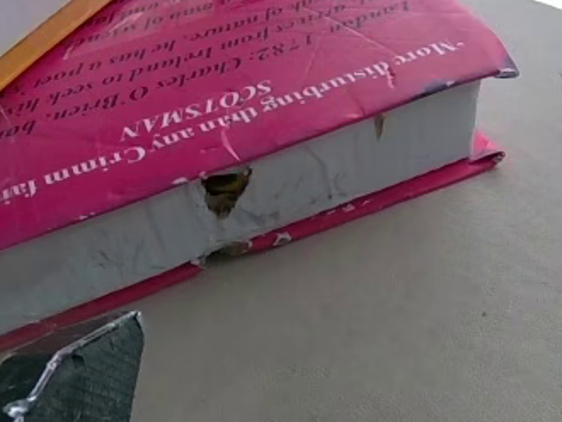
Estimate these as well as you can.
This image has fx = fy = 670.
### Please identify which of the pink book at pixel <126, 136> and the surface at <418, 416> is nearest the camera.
the surface at <418, 416>

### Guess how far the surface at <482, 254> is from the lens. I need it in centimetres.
14.7 cm

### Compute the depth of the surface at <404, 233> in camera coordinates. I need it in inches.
6.0 in

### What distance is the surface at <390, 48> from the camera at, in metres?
0.153 m

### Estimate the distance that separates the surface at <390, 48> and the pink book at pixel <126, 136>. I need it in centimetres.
6.1 cm

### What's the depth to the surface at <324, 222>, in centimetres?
15.4 cm

